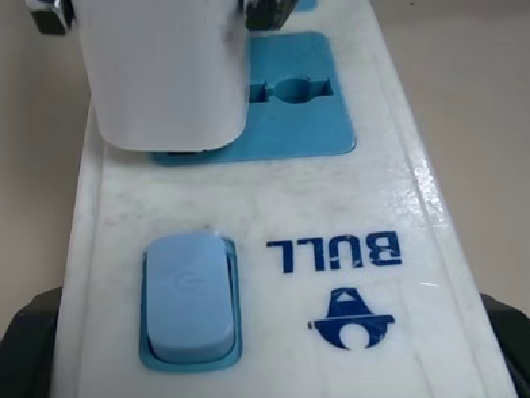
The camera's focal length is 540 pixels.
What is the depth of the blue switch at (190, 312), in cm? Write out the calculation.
Real size ~ 1.9 cm
Opposite edges: (190, 232), (190, 371)
Size in the image = 371 - 232 = 139 px
Distance = focal length * real size / size in the image = 540 * 1.9 / 139 = 7.4 cm
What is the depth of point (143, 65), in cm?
6.9
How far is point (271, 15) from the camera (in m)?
0.065
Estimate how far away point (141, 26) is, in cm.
6.5
